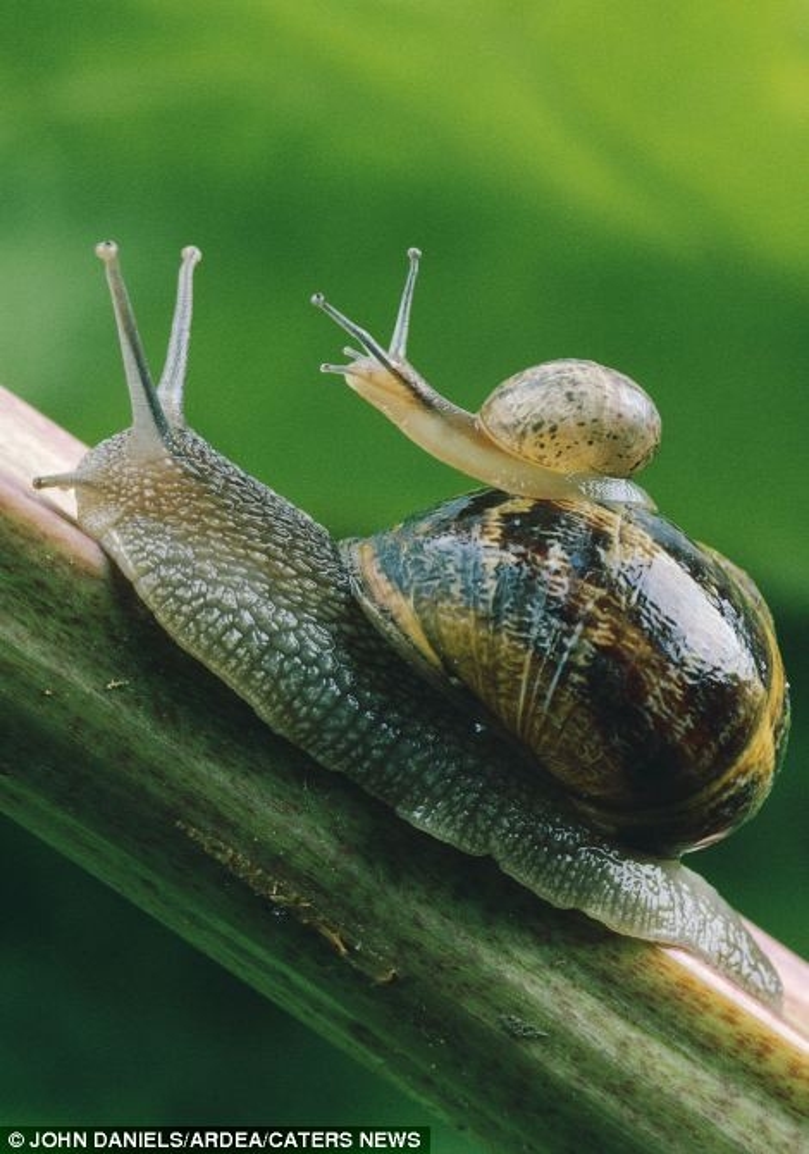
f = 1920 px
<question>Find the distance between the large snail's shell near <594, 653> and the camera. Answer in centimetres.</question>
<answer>12.3 cm or so.</answer>
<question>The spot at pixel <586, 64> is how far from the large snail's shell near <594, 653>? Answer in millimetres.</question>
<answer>Just about 67 mm.</answer>
